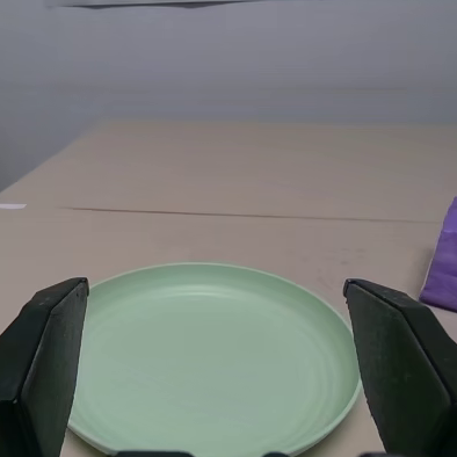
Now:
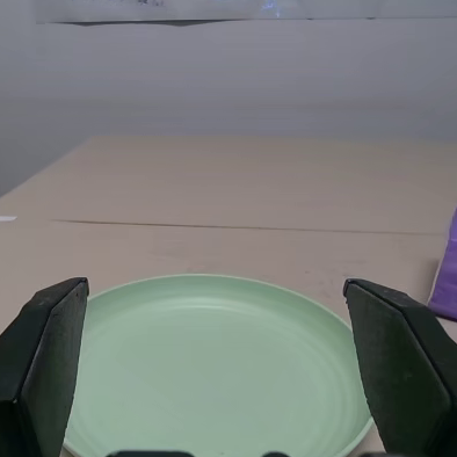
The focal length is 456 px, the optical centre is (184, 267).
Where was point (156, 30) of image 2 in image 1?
[165, 13]
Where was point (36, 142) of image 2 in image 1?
[47, 126]
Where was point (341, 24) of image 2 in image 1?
[354, 4]
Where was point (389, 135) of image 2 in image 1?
[401, 118]
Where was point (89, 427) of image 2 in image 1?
[90, 408]
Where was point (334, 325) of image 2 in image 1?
[325, 313]
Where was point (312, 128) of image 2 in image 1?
[323, 111]
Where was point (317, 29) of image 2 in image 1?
[329, 10]
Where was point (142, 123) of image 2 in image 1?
[151, 107]
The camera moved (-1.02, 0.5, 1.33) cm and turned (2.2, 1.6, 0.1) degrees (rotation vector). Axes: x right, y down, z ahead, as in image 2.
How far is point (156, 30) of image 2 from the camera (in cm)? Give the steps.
Same point in image 1: (165, 13)
Lens distortion: small
Without the rotation = (165, 13) rotated by (-2.2, -1.6, -0.1) degrees = (152, 35)
Disparity in y = 35 - 30 = 5 px, too small to triangulate
Depth by eye ≈ 136.5 cm
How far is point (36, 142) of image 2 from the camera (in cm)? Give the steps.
Same point in image 1: (47, 126)
Lens distortion: small
Without the rotation = (47, 126) rotated by (-2.2, -1.6, -0.1) degrees = (34, 144)
Disparity in x = 34 - 36 = -2 px, too small to triangulate
Depth by eye ≈ 155.8 cm
